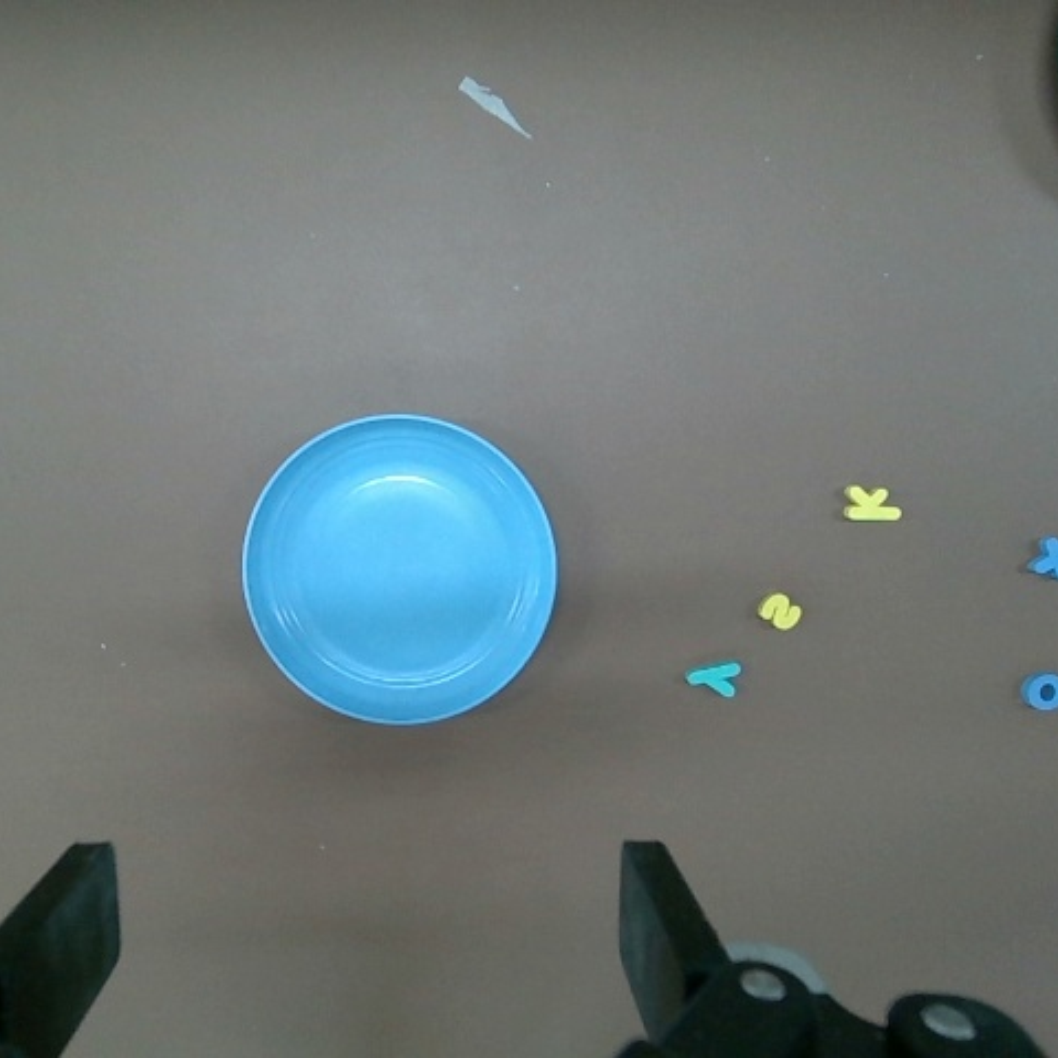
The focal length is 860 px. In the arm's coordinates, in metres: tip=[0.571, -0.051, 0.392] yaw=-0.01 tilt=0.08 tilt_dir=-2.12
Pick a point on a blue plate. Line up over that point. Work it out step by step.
Blue plate: at (402, 545)
Spot straight below the gripper: (433, 542)
Error right in the picture ≈ -0.020 m
Error up in the picture ≈ -0.002 m
Picture right, in the arm's axes = (cos(yaw), sin(yaw)) = (cos(-0.01), sin(-0.01)) = (1.000, -0.010)
Picture up, in the arm's axes = (-sin(yaw), cos(yaw)) = (0.010, 1.000)
Move = error right × picture right + error up × picture up = -0.020 × (1.000, -0.010) + (-0.002) × (0.010, 1.000) = (-0.020, -0.002) m
New position = tip + move = (0.571, -0.051) + (-0.020, -0.002) = (0.551, -0.053) m
Distance to move = √((-0.020)² + (-0.002)²) = 0.02010 m
Lined up to begin with (within 0.02 m)? 0.02010 ≥ 0.02, so no
